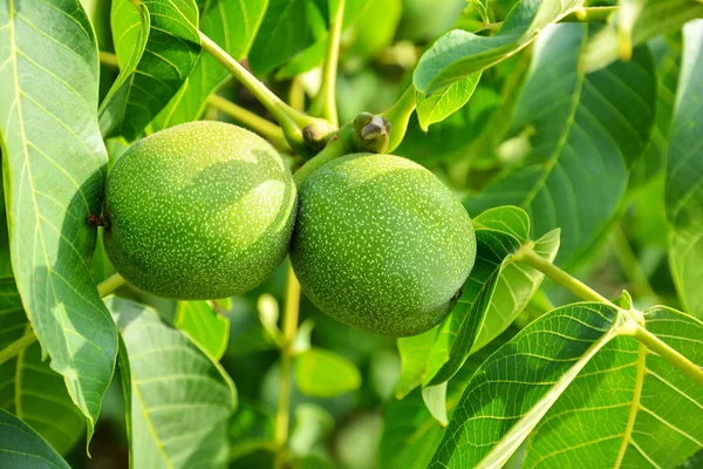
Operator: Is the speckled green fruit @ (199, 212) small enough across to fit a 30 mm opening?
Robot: no
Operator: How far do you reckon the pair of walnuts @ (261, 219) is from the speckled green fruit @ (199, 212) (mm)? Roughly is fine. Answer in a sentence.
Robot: The distance is about 15 mm.
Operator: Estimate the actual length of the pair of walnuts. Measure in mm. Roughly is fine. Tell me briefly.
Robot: 87 mm.
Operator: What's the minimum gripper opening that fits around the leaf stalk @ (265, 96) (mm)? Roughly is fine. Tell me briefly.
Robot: 4 mm or so.
